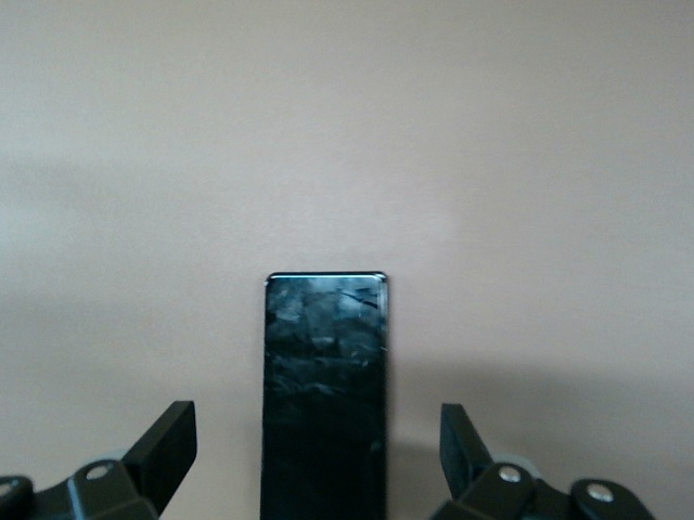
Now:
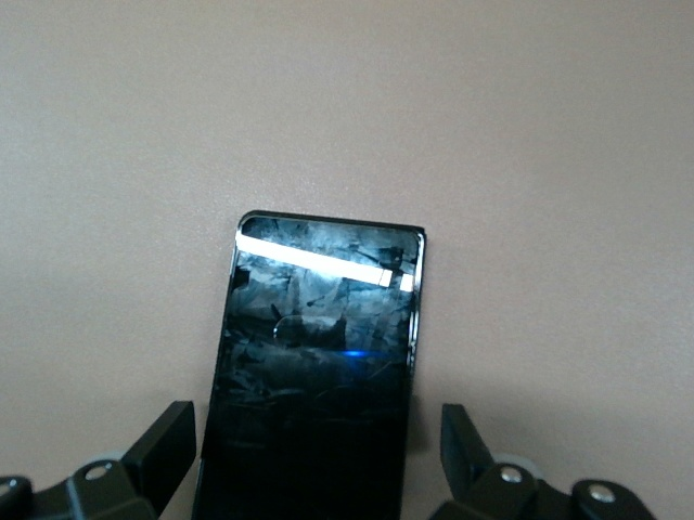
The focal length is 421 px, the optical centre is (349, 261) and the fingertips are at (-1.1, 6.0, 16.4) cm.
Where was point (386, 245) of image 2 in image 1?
[359, 286]
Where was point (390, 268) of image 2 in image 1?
[364, 301]
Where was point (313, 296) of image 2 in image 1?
[318, 324]
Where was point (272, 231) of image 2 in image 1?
[287, 285]
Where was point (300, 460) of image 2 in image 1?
[322, 428]
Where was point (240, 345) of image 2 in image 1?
[276, 359]
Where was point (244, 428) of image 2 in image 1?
[286, 411]
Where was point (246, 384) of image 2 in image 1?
[283, 383]
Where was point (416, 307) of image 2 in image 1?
[385, 323]
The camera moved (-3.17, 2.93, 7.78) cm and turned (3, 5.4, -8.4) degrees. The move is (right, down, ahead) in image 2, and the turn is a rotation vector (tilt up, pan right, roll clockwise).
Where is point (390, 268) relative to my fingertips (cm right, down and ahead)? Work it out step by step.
Same point in image 1: (364, 301)
Lens distortion: small
Without the rotation = (364, 301) rotated by (-3, -5.4, 8.4) degrees = (317, 322)
Disparity in x = 317 - 390 = -73 px
Pixels from centre = 317 - 349 = -32 px
Depth = (focal length * move right - pixels from centre * move ahead) / disparity = (421 * (-3.17) - (-32) * 7.78) / (-73) = (-1334.57 - (-248.96)) / (-73) = -1085.61 / (-73) = 14.9 cm
Right of the camera = (x - centre x) * depth / focal length = (390 - 349) * 14.9 / 421 = 1.5 cm
Down from the camera = (y - centre y) * depth / focal length = (268 - 261) * 14.9 / 421 = 0.2 cm
From the fingertips = (right, down, depth) - fingertips = (1.5, 0.2, 14.9) - (-1.1, 6.0, 16.4) = (2.6, -5.8, -1.5) cm
Between the fingers? no
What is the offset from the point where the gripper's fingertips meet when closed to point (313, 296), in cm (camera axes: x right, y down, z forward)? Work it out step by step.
Same point in image 1: (318, 324)
Lens distortion: small
Without the rotation = (318, 324) rotated by (-3, -5.4, 8.4) degrees = (267, 339)
Disparity in x = 267 - 313 = -46 px
Pixels from centre = 267 - 349 = -82 px
Depth = (focal length * move right - pixels from centre * move ahead) / disparity = (421 * (-3.17) - (-82) * 7.78) / (-46) = (-1334.57 - (-637.96)) / (-46) = -696.61 / (-46) = 15.1 cm
Right of the camera = (x - centre x) * depth / focal length = (313 - 349) * 15.1 / 421 = -1.3 cm
Down from the camera = (y - centre y) * depth / focal length = (296 - 261) * 15.1 / 421 = 1.3 cm
From the fingertips = (right, down, depth) - fingertips = (-1.3, 1.3, 15.1) - (-1.1, 6.0, 16.4) = (-0.2, -4.7, -1.3) cm
Between the fingers? no
